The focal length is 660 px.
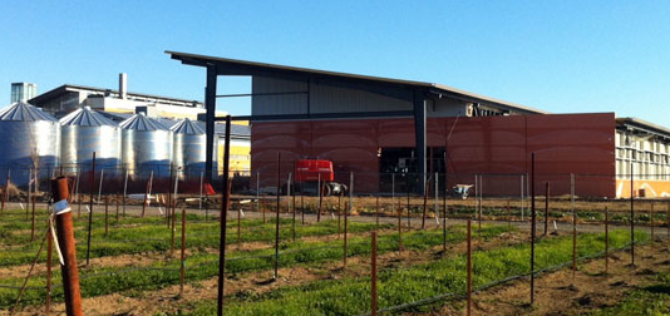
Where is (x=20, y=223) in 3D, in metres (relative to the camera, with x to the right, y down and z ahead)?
(-11.32, 2.37, 23.80)

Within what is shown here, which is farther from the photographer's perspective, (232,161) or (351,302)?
(232,161)

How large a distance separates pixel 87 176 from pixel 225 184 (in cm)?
4998

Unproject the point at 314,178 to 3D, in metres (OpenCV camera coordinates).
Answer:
(-1.53, 1.53, 48.90)

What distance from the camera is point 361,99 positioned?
55.2m

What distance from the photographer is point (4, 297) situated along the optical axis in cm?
1105

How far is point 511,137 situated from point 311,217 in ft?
75.9

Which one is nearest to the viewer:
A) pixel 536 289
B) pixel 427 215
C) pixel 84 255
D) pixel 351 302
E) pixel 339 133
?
pixel 351 302

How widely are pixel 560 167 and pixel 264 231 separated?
31203mm

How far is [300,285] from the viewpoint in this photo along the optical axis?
12.7 metres

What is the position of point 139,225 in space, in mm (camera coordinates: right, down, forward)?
(-7326, 2519, 24826)

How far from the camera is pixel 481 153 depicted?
4973 cm

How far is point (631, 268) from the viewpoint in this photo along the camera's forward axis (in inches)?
632

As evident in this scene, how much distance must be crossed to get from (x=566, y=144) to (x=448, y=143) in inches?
343

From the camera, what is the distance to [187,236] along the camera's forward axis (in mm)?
19935

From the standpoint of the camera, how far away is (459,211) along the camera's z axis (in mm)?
35485

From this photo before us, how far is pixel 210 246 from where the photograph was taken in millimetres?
18375

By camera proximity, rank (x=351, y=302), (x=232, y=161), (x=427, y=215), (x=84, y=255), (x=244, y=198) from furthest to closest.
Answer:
(x=232, y=161) > (x=244, y=198) > (x=427, y=215) > (x=84, y=255) > (x=351, y=302)

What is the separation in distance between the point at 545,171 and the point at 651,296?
36.9 meters

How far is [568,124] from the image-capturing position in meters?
47.1

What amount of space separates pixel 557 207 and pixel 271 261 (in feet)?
85.6

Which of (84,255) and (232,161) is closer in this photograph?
(84,255)

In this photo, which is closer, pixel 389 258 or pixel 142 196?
pixel 389 258
